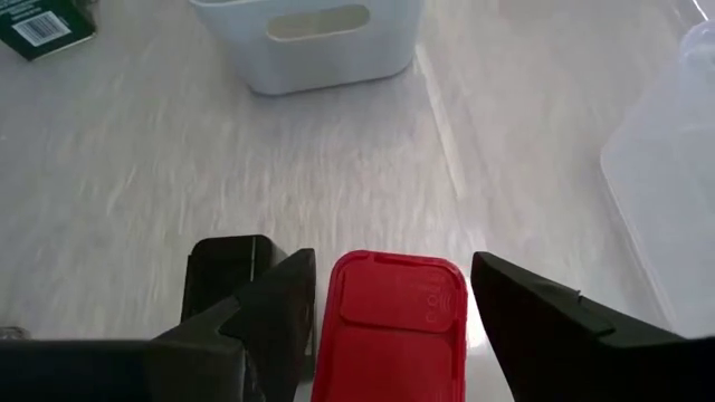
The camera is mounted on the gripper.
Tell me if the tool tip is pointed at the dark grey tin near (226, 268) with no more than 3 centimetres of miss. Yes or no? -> No
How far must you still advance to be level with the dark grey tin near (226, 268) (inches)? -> Roughly 0.7 inches
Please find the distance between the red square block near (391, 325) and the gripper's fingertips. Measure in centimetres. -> Roughly 2.2 centimetres
